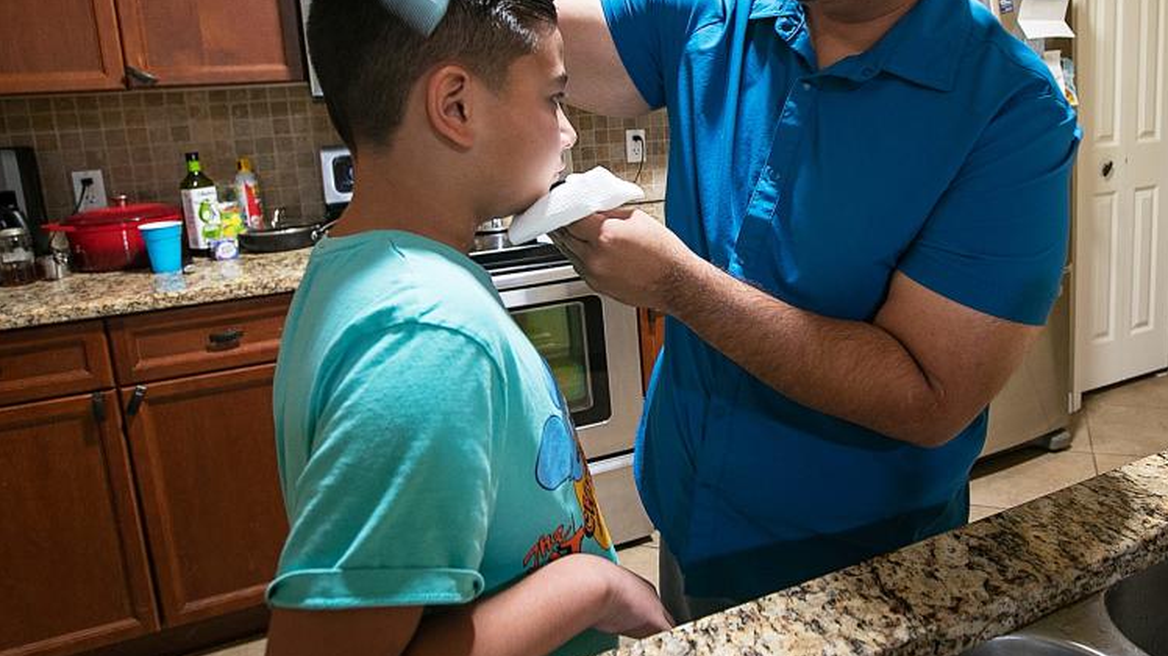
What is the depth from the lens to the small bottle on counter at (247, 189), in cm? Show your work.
Edge pixels: (240, 156), (254, 230)
True size across the line of sight ≈ 22.9 cm
Size in pixels = sqrt((254 - 240)^2 + (230 - 156)^2) = 75 px
Focal length ≈ 810 px
Depth = focal length * true size / size in pixels = 810 * 22.9 / 75 = 247.3 cm
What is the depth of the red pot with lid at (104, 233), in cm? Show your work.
Edge pixels: (45, 227), (180, 215)
True size across the line of sight ≈ 37.1 cm
Size in pixels = sqrt((180 - 45)^2 + (227 - 215)^2) = 136 px
Depth = focal length * true size / size in pixels = 810 * 37.1 / 136 = 221.0 cm
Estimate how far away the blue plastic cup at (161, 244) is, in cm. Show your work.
Edge pixels: (161, 220), (161, 275)
True size across the line of sight ≈ 14.6 cm
Size in pixels = 275 - 220 = 55 px
Depth = focal length * true size / size in pixels = 810 * 14.6 / 55 = 215.0 cm
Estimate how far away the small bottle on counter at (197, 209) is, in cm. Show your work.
Edge pixels: (194, 151), (205, 255)
True size across the line of sight ≈ 30.2 cm
Size in pixels = sqrt((205 - 194)^2 + (255 - 151)^2) = 105 px
Depth = focal length * true size / size in pixels = 810 * 30.2 / 105 = 233.0 cm
